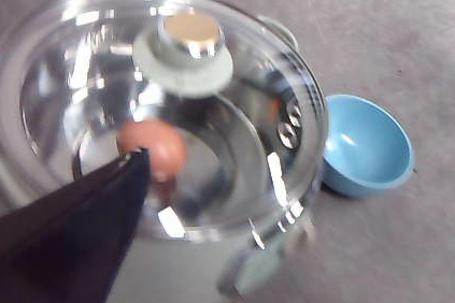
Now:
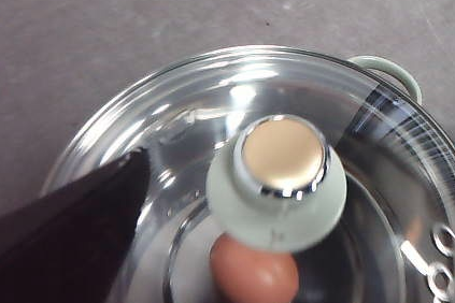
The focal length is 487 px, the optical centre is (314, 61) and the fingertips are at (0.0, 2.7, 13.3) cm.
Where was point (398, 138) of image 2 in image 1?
[270, 66]
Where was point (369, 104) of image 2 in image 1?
[253, 44]
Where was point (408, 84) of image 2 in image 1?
[289, 39]
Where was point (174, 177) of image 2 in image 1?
[103, 80]
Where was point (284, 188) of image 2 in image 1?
[190, 48]
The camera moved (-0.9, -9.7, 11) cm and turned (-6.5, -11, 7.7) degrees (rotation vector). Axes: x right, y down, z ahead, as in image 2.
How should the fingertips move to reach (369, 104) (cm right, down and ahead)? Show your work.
In image 1: (253, 44)
Lens distortion: small
With the camera's turn undone = (253, 44) rotated by (6.5, 11, -7.7) degrees = (341, -9)
Disparity in y = -9 - 104 = -113 px
Pixels from centre = -9 - 61 = -70 px
Depth = (focal length * move down - pixels from centre * move ahead) / disparity = (487 * (-9.7) - (-70) * 11) / (-113) = (-4723.9 - (-770)) / (-113) = -3953.9 / (-113) = 35.0 cm
Right of the camera = (x - centre x) * depth / focal length = (369 - 314) * 35.0 / 487 = 4.0 cm
Down from the camera = (y - centre y) * depth / focal length = (104 - 61) * 35.0 / 487 = 3.1 cm
From the fingertips = (right, down, depth) - fingertips = (4.0, 3.1, 35.0) - (0.0, 2.7, 13.3) = (4.0, 0.4, 21.7) cm
Between the fingers? no
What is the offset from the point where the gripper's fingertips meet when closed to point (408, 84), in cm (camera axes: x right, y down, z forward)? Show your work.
In image 1: (289, 39)
Lens distortion: small
With the camera's turn undone = (289, 39) rotated by (6.5, 11, -7.7) degrees = (376, -20)
Disparity in y = -20 - 84 = -104 px
Pixels from centre = -20 - 61 = -81 px
Depth = (focal length * move down - pixels from centre * move ahead) / disparity = (487 * (-9.7) - (-81) * 11) / (-104) = (-4723.9 - (-891)) / (-104) = -3832.9 / (-104) = 36.9 cm
Right of the camera = (x - centre x) * depth / focal length = (408 - 314) * 36.9 / 487 = 7.1 cm
Down from the camera = (y - centre y) * depth / focal length = (84 - 61) * 36.9 / 487 = 1.7 cm
From the fingertips = (right, down, depth) - fingertips = (7.1, 1.7, 36.9) - (0.0, 2.7, 13.3) = (7.1, -1.0, 23.6) cm
Between the fingers? no
